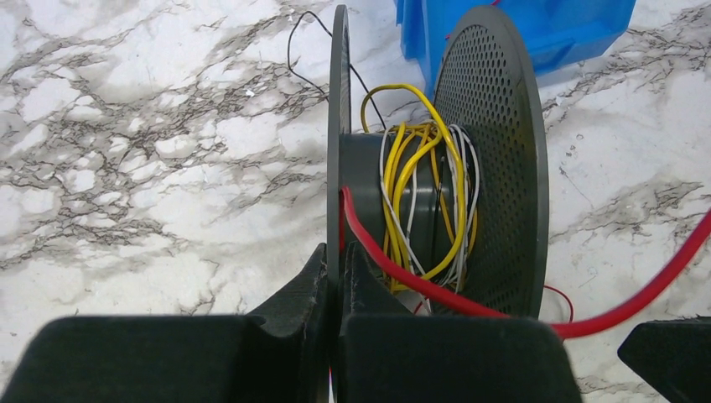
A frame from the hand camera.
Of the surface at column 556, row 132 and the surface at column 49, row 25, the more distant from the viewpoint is the surface at column 49, row 25.
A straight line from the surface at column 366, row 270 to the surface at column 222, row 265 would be 230 mm long.
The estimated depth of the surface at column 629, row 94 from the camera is 315 mm.
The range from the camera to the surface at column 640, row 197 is 296 mm.
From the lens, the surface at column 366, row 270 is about 111 mm away.
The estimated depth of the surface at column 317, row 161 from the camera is 320 mm.
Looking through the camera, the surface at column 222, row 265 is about 306 mm away.
